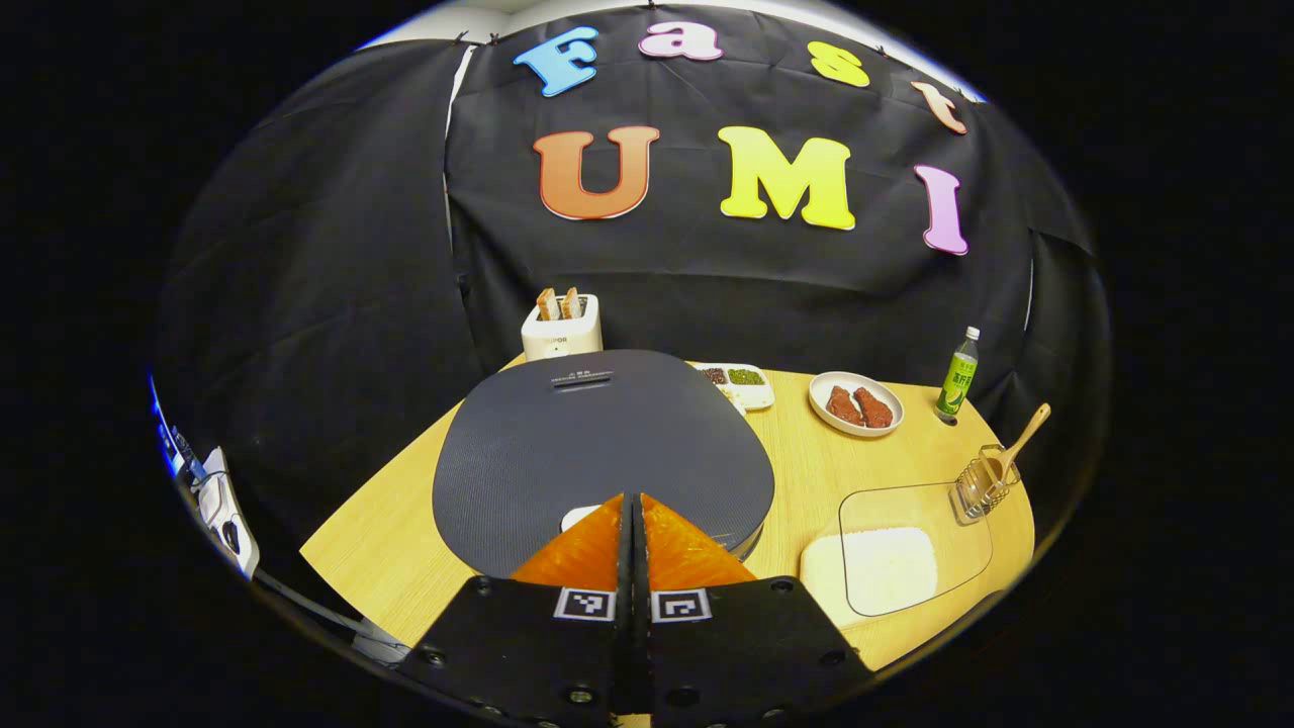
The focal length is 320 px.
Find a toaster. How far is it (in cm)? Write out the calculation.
Pixel: (561, 329)
Opposite edges: (520, 333), (599, 321)
Size in pixels = sqrt((599 - 520)^2 + (333 - 321)^2) = 80 px
Physical size: about 12.2 cm
Distance = focal length * physical size / size in pixels = 320 * 12.2 / 80 = 48.8 cm
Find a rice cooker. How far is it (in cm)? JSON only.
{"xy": [596, 446], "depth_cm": 18.5}
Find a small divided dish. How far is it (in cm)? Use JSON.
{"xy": [738, 382], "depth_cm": 58.9}
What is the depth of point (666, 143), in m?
0.568
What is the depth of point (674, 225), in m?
0.668
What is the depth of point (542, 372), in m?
0.259
